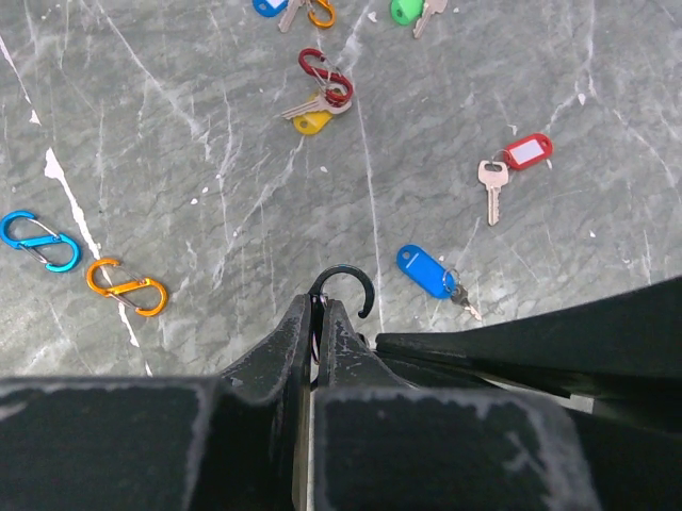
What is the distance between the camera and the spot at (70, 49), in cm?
roughly 28.7 cm
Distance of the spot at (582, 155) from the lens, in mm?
roughly 349 mm
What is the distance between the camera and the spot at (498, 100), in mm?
roughly 344 mm
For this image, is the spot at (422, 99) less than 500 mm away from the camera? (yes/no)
yes
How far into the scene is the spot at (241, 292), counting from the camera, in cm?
roughly 27.7 cm
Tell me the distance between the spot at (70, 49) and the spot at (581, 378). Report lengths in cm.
roughly 35.4 cm
